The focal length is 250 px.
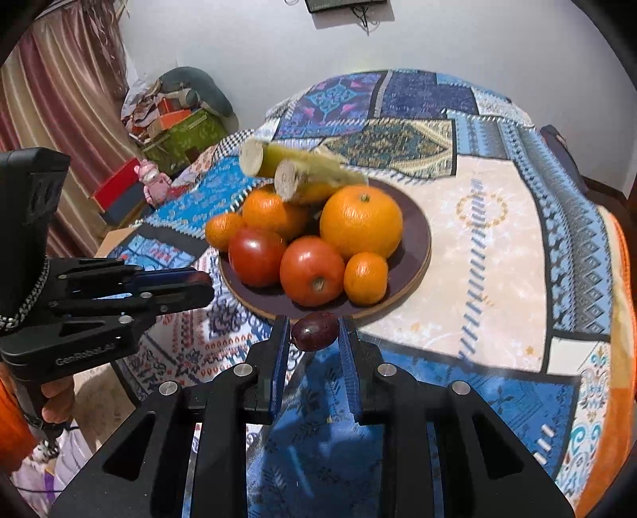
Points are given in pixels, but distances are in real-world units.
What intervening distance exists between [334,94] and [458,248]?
1.561 ft

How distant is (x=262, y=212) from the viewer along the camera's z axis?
205 millimetres

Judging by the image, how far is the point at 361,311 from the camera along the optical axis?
162mm

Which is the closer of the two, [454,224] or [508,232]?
[508,232]

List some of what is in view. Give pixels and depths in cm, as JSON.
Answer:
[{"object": "patchwork cloth", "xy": [498, 247], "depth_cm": 16.3}, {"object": "dark plate", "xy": [418, 239], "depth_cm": 19.7}]

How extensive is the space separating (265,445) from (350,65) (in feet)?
4.862

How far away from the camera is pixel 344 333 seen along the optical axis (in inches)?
4.15

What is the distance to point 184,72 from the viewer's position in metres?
1.062

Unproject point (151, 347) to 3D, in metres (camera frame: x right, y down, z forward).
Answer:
(-0.139, 0.072, 0.171)

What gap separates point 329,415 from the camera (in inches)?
5.19

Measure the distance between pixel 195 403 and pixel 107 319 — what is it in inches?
2.62

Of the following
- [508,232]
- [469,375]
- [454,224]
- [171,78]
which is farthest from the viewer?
[171,78]

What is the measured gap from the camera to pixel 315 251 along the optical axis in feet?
0.527

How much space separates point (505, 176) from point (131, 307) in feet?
1.202

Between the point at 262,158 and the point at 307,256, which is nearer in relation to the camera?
the point at 307,256

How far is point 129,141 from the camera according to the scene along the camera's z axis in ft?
3.967

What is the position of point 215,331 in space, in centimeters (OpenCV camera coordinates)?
(-7.8, 5.4, 18.3)

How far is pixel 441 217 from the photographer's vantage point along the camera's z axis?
0.682 ft
